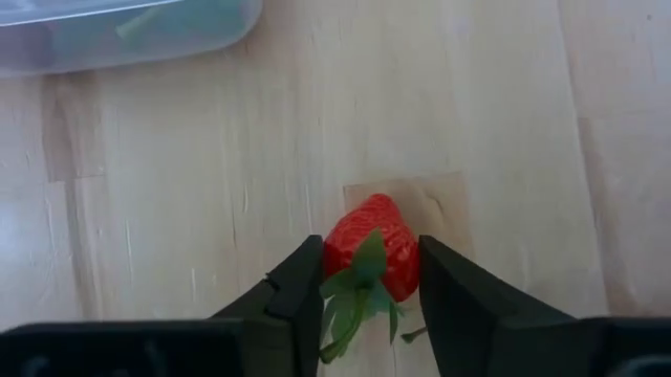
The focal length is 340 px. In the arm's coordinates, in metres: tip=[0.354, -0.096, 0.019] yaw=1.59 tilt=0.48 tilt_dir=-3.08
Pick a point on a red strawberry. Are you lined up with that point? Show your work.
Red strawberry: at (371, 254)
Spot straight below the gripper: (369, 250)
Gap right in the image ≈ 0.000 m
Gap up in the image ≈ 0.000 m
Image right, in the arm's axes = (cos(yaw), sin(yaw)) = (cos(1.59), sin(1.59)) = (-0.019, 1.000)
Image up, in the arm's axes = (-sin(yaw), cos(yaw)) = (-1.000, -0.019)
Move = gap right * image right + gap up * image up = 0.000 * (-0.019, 1.000) + 0.000 * (-1.000, -0.019) = (0.000, 0.000) m
Goal = tip + move = (0.354, -0.096) + (0.000, 0.000) = (0.354, -0.096) m
Distance to move = sqrt(0.000^2 + 0.000^2) = 0.000 m
Lined up (within 0.02 m)? 0.000 < 0.02, so yes
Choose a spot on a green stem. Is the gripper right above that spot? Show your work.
Green stem: at (409, 336)
Spot straight below the gripper: (369, 250)
Gap right in the image ≈ 0.015 m
Gap up in the image ≈ -0.031 m
Image right, in the arm's axes = (cos(yaw), sin(yaw)) = (cos(1.59), sin(1.59)) = (-0.019, 1.000)
Image up, in the arm's axes = (-sin(yaw), cos(yaw)) = (-1.000, -0.019)
Move = gap right * image right + gap up * image up = 0.015 * (-0.019, 1.000) + (-0.031) * (-1.000, -0.019) = (0.031, 0.016) m
Goal = tip + move = (0.354, -0.096) + (0.031, 0.016) = (0.385, -0.080) m
Distance to move = sqrt(0.031^2 + 0.016^2) = 0.035 m
Lined up (within 0.02 m)? 0.035 >= 0.02, so no
